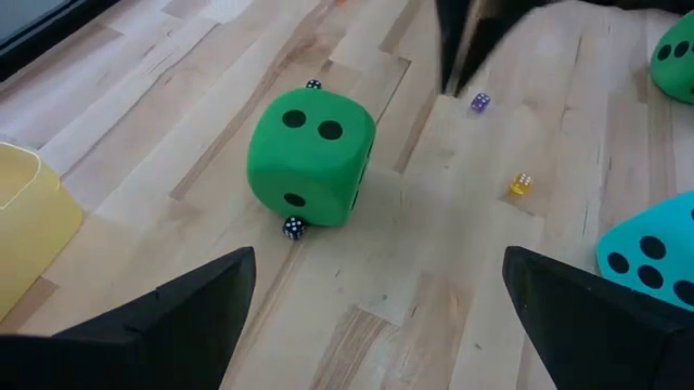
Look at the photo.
In a mirrored copy of the camera image, which side of the teal die seen at (646, 247) would the bright green die seen at (311, 141) appear on: right or left?
=> right
What sign is the teal die seen at (646, 247)'s horizontal offset from centre if rightward counts as positive, negative or positive?
=> positive
